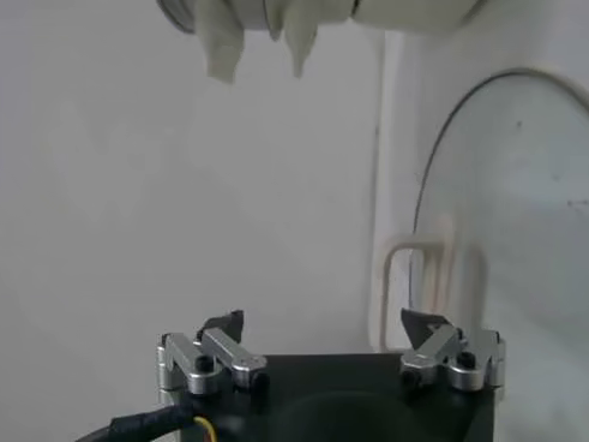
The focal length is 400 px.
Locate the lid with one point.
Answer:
(528, 227)

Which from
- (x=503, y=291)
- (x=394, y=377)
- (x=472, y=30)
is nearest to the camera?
(x=394, y=377)

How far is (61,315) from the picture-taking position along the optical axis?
0.69 metres

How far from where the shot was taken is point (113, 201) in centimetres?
65.1

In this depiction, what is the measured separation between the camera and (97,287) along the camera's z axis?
682 mm

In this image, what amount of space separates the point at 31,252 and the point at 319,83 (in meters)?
0.55

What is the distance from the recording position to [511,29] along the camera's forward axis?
0.768ft

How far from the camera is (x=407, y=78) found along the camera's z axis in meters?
0.46

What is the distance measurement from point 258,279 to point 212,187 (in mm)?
171

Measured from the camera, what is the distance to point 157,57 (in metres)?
0.61

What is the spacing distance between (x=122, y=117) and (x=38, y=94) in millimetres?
130

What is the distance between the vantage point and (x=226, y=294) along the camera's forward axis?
26.91 inches

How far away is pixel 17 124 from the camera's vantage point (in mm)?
622

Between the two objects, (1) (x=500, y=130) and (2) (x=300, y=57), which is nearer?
(1) (x=500, y=130)

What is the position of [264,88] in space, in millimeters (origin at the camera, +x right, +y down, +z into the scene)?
(-46, -205, 615)

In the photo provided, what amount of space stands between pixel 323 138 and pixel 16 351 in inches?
25.80

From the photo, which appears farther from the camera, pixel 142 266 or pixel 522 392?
pixel 142 266

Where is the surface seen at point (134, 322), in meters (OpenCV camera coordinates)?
(-0.281, 0.178, 0.695)
